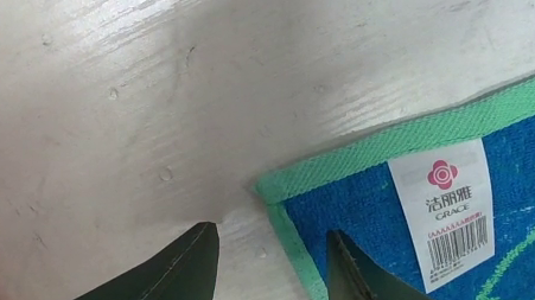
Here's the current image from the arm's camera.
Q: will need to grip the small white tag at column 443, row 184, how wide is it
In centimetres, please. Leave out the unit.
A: 3.0
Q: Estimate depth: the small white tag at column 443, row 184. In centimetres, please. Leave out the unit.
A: 15.6
